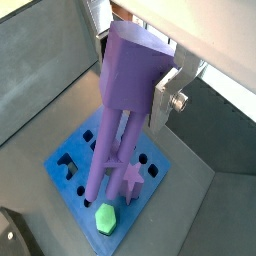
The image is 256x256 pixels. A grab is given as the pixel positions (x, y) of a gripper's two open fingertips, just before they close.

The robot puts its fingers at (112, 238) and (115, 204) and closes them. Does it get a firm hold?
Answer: No

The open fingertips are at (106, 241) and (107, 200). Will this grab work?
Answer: Yes

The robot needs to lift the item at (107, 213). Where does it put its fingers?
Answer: [[94, 200], [119, 241]]

